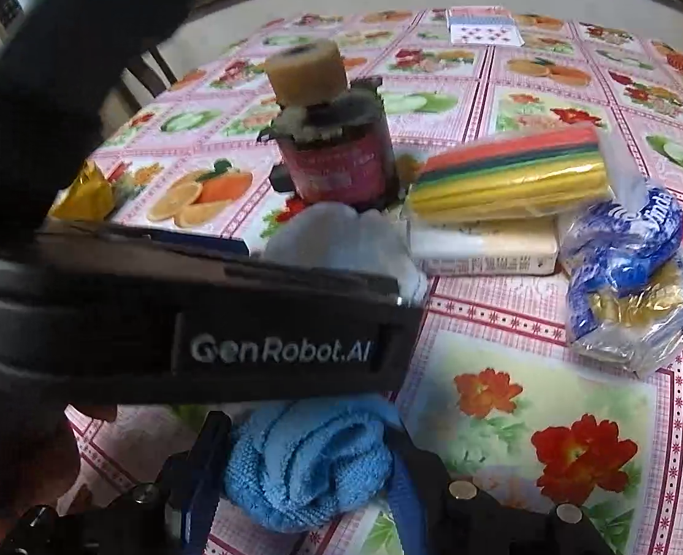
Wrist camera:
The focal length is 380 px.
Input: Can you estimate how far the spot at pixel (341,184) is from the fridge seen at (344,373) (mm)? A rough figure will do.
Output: The camera can't see the fridge from here.
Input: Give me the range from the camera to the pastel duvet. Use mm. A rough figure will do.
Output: This photo doesn't show any pastel duvet.
Input: Please identify which of the spot at pixel (463,334) and the bunched blue towel is nearest the camera.
Output: The bunched blue towel is nearer the lens.
Input: What's the straight distance from the spot at pixel (99,175) over to the spot at pixel (226,8) (mm)? A rough figure will do.
Output: approx 1454 millimeters
